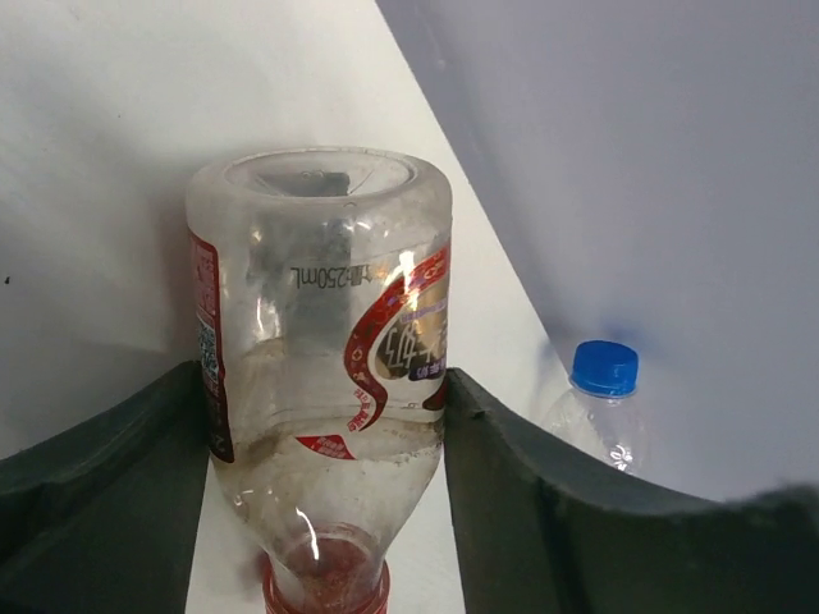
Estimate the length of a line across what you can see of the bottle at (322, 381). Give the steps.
True size ≈ 5.3 cm
Opposite edges: (205, 381), (443, 381)
Size in the image = 443 − 205 = 238 px
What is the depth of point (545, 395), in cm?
30.0
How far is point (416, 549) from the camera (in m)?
0.250
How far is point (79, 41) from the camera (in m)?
0.110
